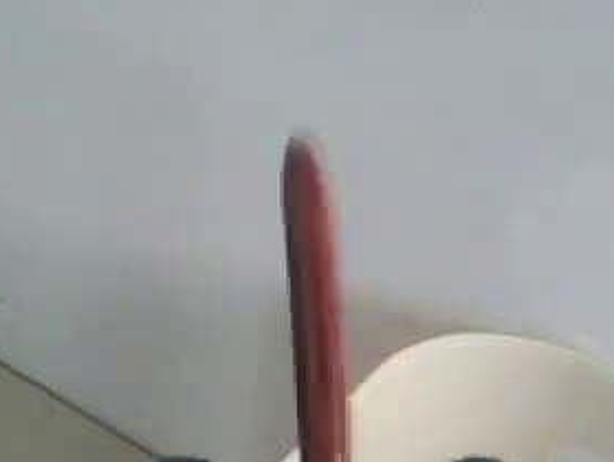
<question>What's the depth to the point at x=194, y=260 (millimetres)?</question>
<answer>395 mm</answer>
<question>Depth to the point at x=190, y=416, please. Give it in millimetres.</question>
<answer>432 mm</answer>
<question>What's the distance between the point at x=335, y=203 and the point at x=586, y=62 (millimetres)?</question>
<answer>94 mm</answer>
<question>Could you estimate how far the point at x=586, y=62 is from the camera (millimetres)?</question>
<answer>289 mm</answer>
